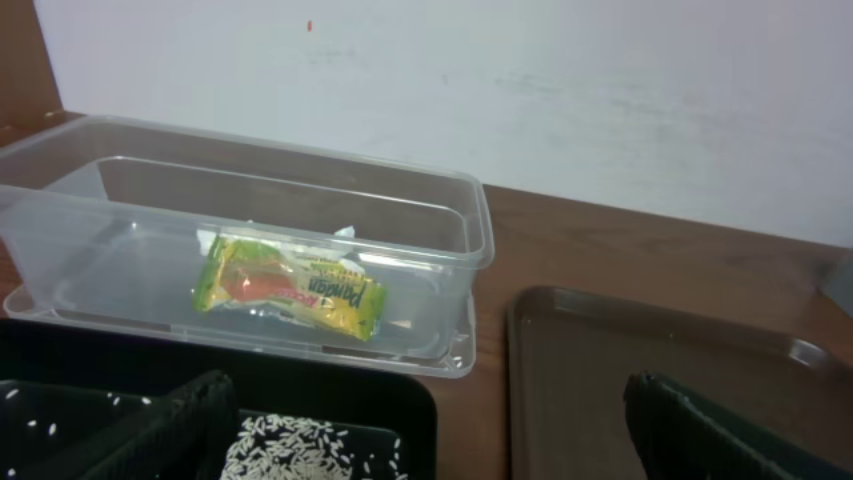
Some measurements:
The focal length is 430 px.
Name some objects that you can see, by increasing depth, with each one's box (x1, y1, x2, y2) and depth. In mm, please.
clear plastic container: [0, 117, 493, 369], 246 mm
black tray: [0, 320, 437, 479], 256 mm
green snack packet: [193, 236, 387, 341], 272 mm
brown tray: [508, 288, 853, 480], 343 mm

